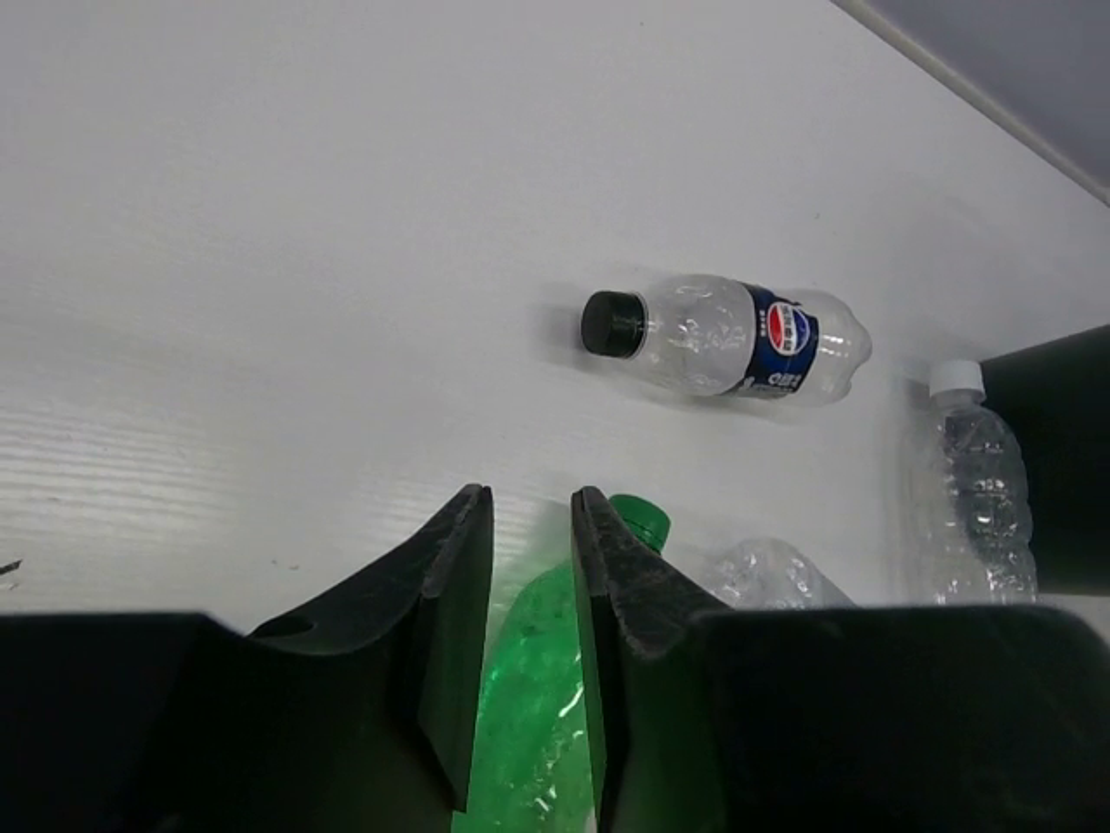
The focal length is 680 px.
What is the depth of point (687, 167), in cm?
39.5
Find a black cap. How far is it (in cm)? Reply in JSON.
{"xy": [614, 316], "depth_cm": 29.7}
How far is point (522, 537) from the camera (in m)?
0.29
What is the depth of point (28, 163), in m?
0.23
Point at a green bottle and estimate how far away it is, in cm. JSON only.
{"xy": [529, 773], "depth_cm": 23.5}
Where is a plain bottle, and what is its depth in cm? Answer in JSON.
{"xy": [699, 334], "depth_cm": 30.8}
